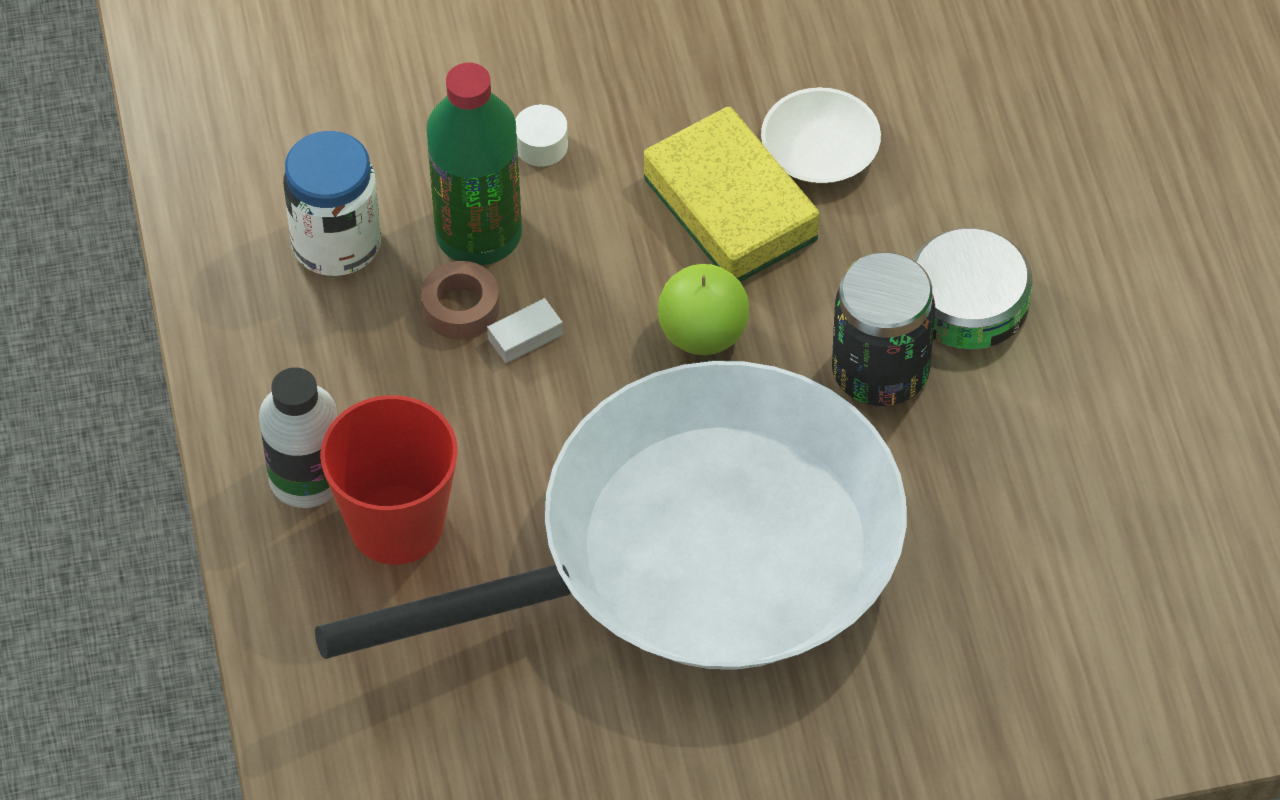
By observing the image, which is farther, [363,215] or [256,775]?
[363,215]

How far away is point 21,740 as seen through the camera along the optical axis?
12.160ft

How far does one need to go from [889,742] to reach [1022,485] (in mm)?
221

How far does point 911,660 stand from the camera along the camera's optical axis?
8.985ft

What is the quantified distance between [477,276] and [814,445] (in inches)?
10.58

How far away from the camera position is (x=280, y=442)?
108.17 inches

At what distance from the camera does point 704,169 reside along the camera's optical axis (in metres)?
2.924

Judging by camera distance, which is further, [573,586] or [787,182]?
[787,182]

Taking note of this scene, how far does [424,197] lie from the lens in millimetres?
2954

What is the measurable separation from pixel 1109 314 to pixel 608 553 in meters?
0.400

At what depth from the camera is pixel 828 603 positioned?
2.759m

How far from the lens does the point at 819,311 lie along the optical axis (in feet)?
9.502

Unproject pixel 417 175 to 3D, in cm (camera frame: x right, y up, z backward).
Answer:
(-15.9, 16.0, -296.5)

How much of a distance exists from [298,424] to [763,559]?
323mm

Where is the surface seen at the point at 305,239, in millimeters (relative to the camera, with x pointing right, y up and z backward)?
(-232, 111, -2883)

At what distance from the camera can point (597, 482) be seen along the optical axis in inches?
110.48
